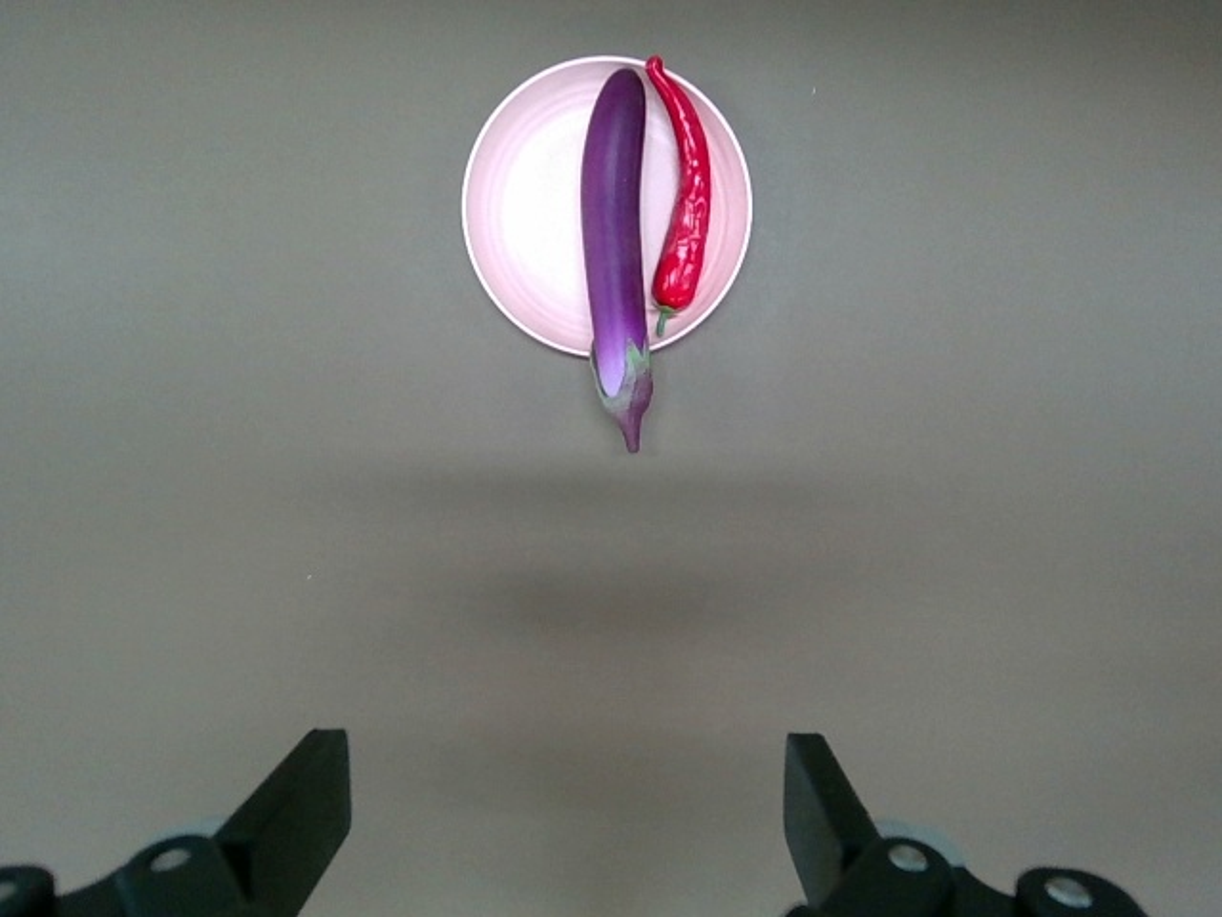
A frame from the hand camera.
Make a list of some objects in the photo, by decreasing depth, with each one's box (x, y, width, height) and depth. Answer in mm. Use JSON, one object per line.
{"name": "pink plate", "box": [462, 57, 290, 298], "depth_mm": 516}
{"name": "red chili pepper", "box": [645, 55, 67, 281], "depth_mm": 496}
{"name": "purple eggplant", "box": [580, 69, 73, 384], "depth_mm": 477}

